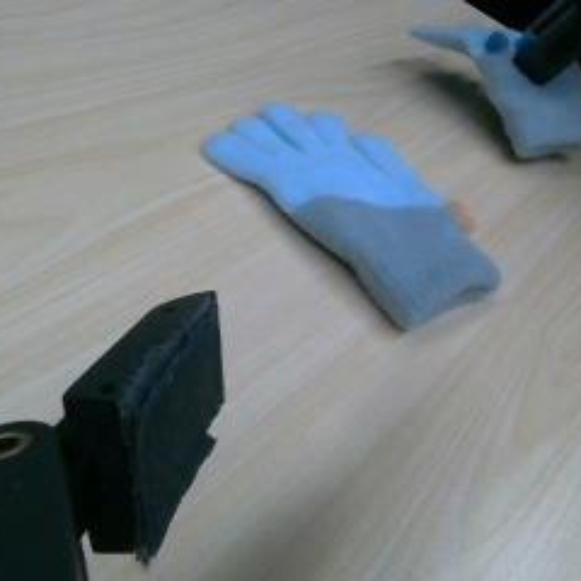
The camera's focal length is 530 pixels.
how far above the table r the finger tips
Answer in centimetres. Roughly 6.2cm
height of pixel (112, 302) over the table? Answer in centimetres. Roughly 0.0cm
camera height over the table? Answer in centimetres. Roughly 14.6cm
